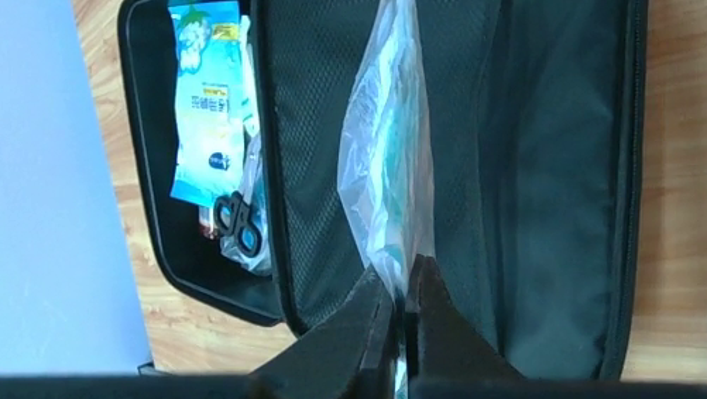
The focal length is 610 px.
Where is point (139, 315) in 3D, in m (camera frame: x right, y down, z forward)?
(-0.313, 0.171, 0.952)

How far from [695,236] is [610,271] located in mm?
45

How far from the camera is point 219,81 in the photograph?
51.1 centimetres

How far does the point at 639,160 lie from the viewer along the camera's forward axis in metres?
0.283

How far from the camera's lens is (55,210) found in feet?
2.947

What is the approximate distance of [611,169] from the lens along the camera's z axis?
288 mm

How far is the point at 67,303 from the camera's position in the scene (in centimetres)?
89.8

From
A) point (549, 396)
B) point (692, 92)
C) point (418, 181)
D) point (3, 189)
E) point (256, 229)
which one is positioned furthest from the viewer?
point (3, 189)

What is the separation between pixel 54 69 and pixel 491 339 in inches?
31.45

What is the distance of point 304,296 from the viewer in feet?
1.302

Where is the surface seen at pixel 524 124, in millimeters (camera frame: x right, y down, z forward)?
(88, -39, 304)

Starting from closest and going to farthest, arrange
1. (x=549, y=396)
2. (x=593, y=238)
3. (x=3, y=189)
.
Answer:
(x=549, y=396), (x=593, y=238), (x=3, y=189)

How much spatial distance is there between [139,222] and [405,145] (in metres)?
0.784

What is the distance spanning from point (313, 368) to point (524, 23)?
0.838 ft

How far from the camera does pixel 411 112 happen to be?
0.440ft

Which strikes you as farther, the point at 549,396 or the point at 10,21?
the point at 10,21

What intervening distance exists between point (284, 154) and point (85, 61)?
63.5 cm

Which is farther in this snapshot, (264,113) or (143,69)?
(143,69)

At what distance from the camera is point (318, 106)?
36.0cm

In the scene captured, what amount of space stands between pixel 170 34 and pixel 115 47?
283mm

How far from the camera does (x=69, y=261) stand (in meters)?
0.905

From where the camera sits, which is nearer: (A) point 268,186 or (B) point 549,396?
(B) point 549,396

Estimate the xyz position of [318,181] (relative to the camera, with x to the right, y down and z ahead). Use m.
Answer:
(-0.020, -0.011, 0.373)
